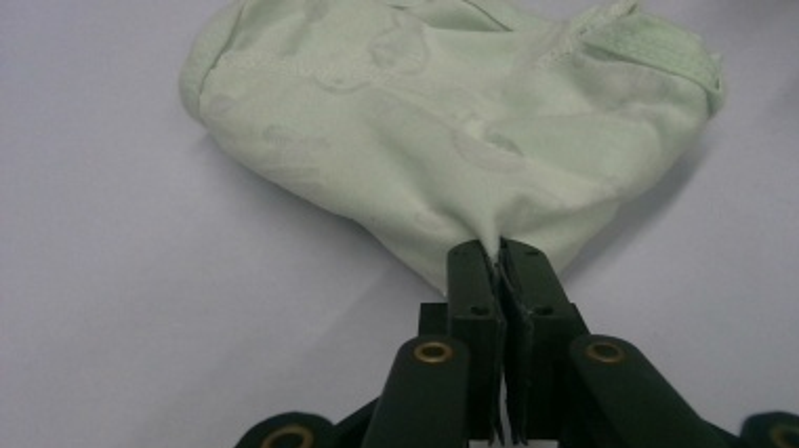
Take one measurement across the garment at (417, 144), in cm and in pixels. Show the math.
Real size ~ 12.0 cm
Edges: (219, 144), (688, 144)
Apparent size = 688 - 219 = 469 px
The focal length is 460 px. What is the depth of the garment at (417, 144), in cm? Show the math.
Depth = focal length * real size / apparent size = 460 * 12.0 / 469 = 11.8 cm
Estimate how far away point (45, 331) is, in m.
0.120
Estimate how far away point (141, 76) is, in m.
0.164
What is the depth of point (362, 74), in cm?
12.5
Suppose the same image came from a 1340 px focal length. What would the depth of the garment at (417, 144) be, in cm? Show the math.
Depth = focal length * real size / apparent size = 1340 * 12.0 / 469 = 34.3 cm
